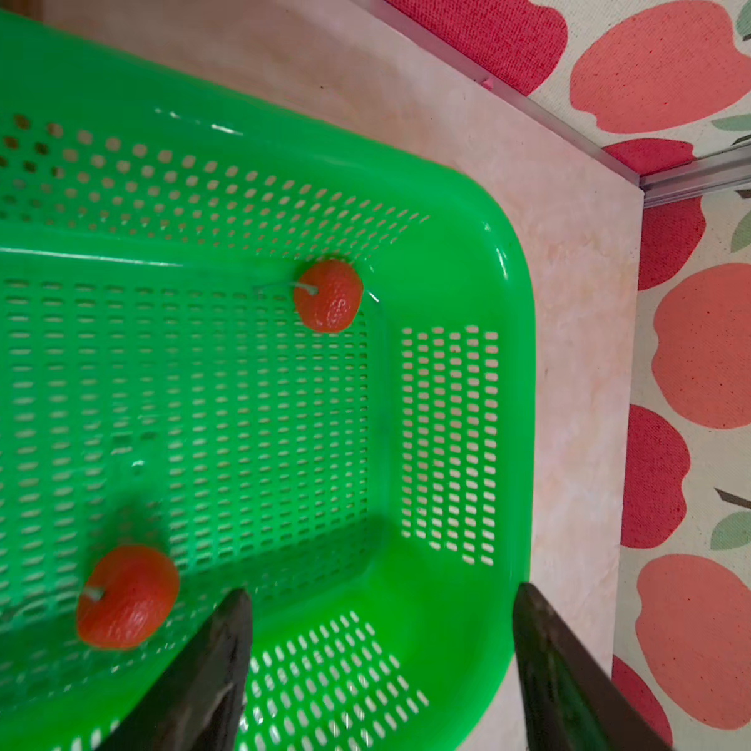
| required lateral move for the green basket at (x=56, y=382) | left |
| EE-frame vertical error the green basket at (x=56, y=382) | up: 2 millimeters |
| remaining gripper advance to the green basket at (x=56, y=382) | 96 millimeters |
